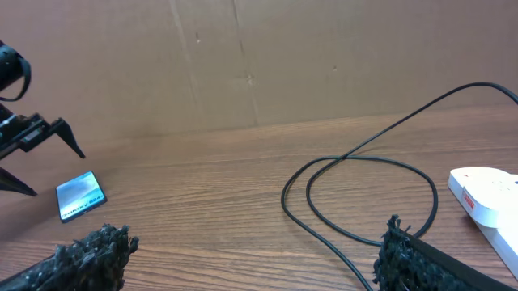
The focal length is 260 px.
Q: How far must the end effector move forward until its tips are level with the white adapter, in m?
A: 0.157 m
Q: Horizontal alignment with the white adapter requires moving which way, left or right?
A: right
